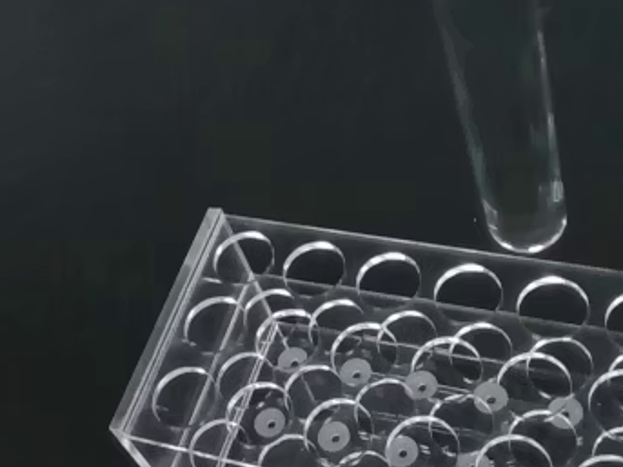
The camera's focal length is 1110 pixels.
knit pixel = Knit not found.
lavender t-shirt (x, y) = No lavender t-shirt in view.
